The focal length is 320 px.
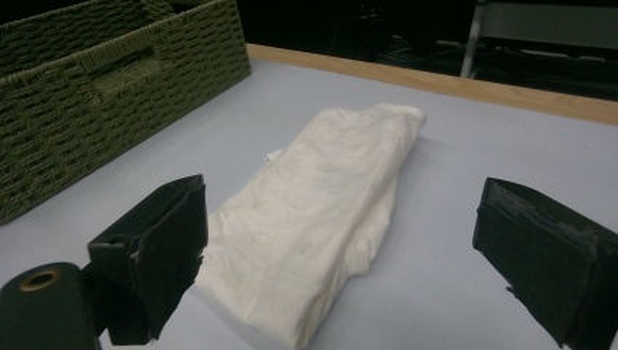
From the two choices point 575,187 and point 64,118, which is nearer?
point 575,187

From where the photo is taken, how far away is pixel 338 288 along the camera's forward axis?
0.221 metres

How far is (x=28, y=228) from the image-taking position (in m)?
0.310

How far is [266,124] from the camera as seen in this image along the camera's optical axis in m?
0.404

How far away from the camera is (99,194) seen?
0.336 meters

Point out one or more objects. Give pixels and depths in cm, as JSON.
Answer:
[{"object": "cloth", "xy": [321, 212], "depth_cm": 25.8}]

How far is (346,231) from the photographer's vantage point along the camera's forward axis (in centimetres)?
22.5

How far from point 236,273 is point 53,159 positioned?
25.1 cm

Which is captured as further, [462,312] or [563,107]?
[563,107]

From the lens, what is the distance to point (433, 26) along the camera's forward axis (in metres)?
1.587

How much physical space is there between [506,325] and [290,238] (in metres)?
0.155

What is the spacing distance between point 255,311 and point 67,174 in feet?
0.926

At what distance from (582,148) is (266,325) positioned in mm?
342

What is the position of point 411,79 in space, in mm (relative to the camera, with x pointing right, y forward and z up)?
(162, 497, 150)

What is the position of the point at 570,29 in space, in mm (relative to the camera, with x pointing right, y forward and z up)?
(1093, 1313, 603)

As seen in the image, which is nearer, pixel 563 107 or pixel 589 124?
pixel 589 124

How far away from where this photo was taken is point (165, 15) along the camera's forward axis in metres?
0.570

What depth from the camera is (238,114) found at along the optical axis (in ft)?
1.417
